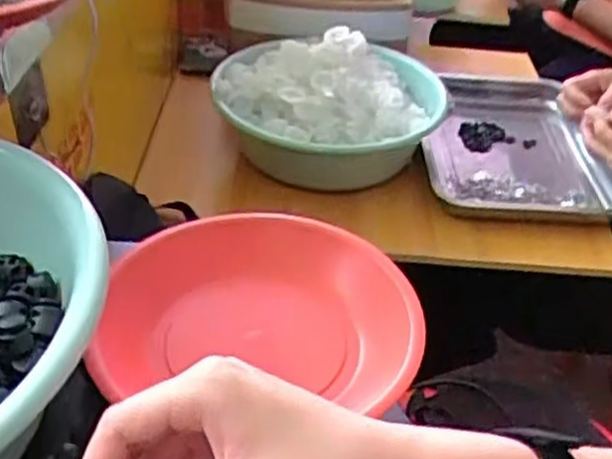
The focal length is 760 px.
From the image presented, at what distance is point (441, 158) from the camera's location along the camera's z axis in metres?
1.064

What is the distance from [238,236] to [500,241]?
491 mm

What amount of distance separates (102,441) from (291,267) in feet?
0.866

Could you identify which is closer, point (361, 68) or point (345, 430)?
point (345, 430)

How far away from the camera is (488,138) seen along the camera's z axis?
116.4cm

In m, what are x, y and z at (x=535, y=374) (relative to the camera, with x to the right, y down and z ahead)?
(0.447, 0.281, 1.469)

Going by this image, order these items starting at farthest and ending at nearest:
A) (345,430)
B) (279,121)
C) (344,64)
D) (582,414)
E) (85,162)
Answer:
1. (582,414)
2. (344,64)
3. (279,121)
4. (85,162)
5. (345,430)

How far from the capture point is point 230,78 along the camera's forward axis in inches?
40.85

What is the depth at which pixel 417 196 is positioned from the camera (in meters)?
1.021

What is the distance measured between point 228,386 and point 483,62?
1.245 m

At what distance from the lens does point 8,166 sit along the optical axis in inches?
17.64

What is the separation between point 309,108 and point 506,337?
46.7cm

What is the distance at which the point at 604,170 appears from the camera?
38.93 inches

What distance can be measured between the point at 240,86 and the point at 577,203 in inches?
18.82

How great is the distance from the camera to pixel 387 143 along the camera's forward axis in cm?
95.9

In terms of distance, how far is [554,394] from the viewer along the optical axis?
1.469 meters

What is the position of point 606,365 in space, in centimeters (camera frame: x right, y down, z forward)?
(57.8, 26.1, 145.0)

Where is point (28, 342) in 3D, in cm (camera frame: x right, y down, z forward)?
(-13.1, 5.3, 36.5)

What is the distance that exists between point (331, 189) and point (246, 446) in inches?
28.52

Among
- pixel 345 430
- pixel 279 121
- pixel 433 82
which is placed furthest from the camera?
pixel 433 82

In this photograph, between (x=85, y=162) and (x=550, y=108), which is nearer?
(x=85, y=162)

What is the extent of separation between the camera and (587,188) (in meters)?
1.032

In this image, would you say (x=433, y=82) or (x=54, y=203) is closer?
(x=54, y=203)
